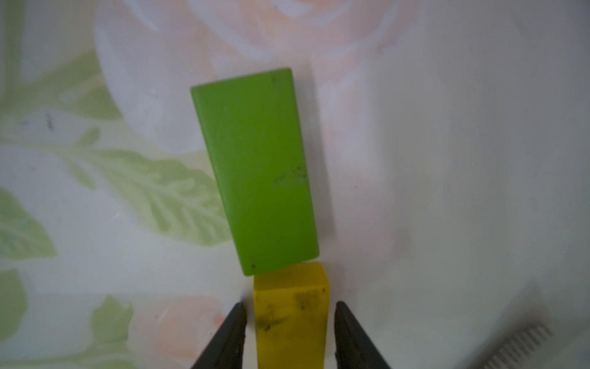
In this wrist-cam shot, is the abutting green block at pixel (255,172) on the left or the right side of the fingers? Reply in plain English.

For alignment with the abutting green block at pixel (255,172), the direction of travel is left.

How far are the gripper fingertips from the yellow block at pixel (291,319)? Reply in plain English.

The gap between the jaw tips and the yellow block at pixel (291,319) is about 1.0 centimetres.

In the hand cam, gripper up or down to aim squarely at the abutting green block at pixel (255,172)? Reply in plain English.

To line up on the abutting green block at pixel (255,172), the camera view shows the gripper should go up.

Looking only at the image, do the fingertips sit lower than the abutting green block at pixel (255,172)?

Yes.

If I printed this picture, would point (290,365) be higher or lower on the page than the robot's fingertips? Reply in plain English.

Point (290,365) is lower in the picture.

